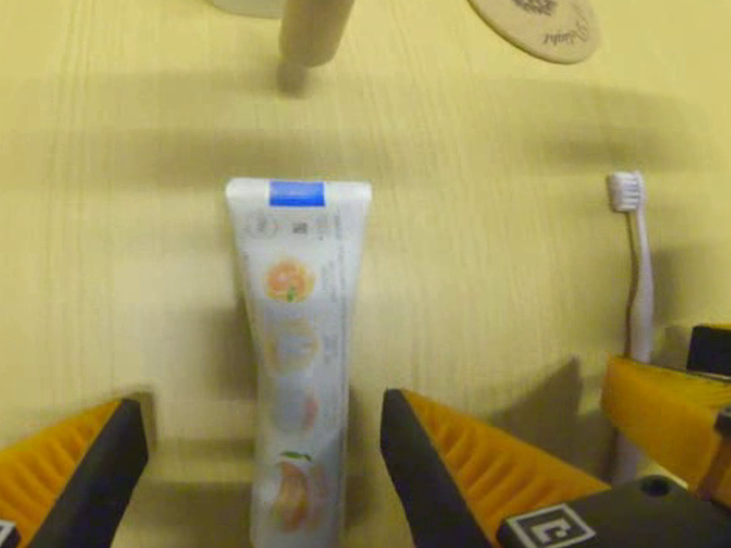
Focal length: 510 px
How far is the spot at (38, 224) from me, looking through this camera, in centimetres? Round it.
Approx. 16 centimetres.

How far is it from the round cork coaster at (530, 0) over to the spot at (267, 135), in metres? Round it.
Approx. 0.20 metres.

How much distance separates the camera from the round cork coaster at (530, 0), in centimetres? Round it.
Approx. 25 centimetres.

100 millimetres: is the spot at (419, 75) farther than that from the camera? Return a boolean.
True

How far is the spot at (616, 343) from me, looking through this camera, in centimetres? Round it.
Approx. 23 centimetres.

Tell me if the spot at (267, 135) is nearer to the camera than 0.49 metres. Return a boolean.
True

